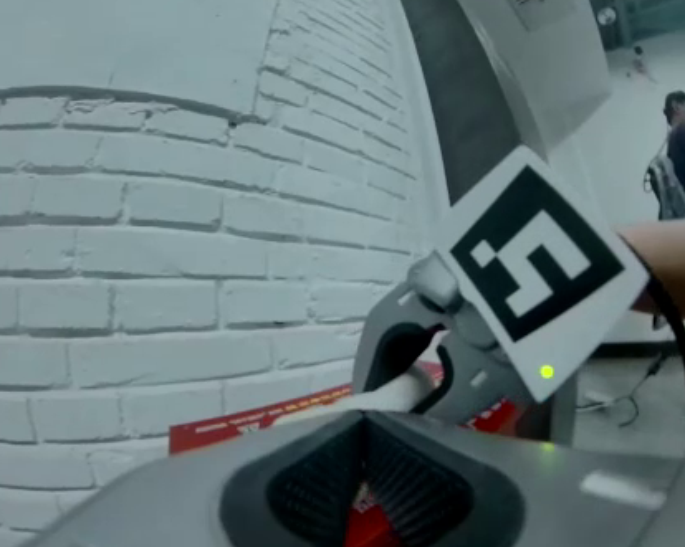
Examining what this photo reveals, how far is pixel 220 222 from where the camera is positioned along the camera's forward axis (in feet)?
1.019

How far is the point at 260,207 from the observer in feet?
1.132

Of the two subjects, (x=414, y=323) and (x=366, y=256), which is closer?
(x=414, y=323)

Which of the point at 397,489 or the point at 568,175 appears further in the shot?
the point at 568,175

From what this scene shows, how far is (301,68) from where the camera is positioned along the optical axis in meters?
0.420

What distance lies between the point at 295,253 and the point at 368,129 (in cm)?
33.5

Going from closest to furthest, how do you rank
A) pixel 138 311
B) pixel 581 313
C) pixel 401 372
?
pixel 581 313
pixel 401 372
pixel 138 311

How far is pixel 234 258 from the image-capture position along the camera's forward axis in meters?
0.315

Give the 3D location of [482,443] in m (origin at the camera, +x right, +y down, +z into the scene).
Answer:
(0.045, 0.054, 0.063)

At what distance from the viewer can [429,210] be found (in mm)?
561

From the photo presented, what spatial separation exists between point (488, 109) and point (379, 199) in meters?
0.356

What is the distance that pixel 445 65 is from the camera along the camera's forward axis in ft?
1.857

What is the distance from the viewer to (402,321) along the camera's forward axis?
16.0cm

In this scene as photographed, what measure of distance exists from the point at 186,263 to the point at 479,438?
326mm

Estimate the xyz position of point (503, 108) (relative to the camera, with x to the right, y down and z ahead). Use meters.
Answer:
(0.357, -0.379, 0.447)

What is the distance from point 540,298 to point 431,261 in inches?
2.13

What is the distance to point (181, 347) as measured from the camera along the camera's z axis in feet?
0.857

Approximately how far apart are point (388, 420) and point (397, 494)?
3.0 cm

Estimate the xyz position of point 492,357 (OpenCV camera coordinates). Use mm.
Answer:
(80, 44, 116)

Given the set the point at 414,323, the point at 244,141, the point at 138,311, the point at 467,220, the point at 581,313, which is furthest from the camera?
the point at 244,141

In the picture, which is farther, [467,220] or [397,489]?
[467,220]

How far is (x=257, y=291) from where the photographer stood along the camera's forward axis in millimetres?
326

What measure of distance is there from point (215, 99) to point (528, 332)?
45.4 cm
